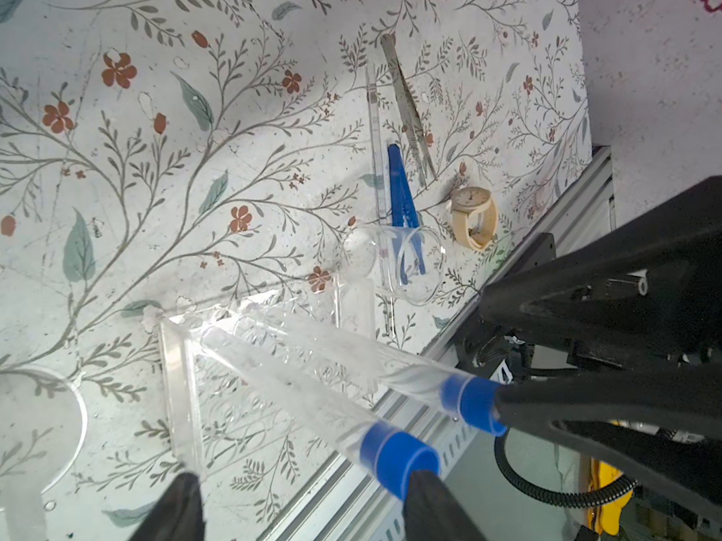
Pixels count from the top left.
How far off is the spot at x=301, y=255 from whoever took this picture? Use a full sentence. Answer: The spot at x=301, y=255 lies at roughly 288mm from the camera.
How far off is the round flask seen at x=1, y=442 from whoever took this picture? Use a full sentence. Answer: The round flask seen at x=1, y=442 lies at roughly 180mm from the camera.
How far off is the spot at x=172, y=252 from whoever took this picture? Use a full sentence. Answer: The spot at x=172, y=252 lies at roughly 224mm from the camera.
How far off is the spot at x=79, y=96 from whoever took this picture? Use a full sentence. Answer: The spot at x=79, y=96 lies at roughly 183mm from the camera.
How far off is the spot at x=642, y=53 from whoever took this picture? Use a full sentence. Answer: The spot at x=642, y=53 lies at roughly 588mm from the camera.
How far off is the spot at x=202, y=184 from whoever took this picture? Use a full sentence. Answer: The spot at x=202, y=184 lies at roughly 231mm from the camera.
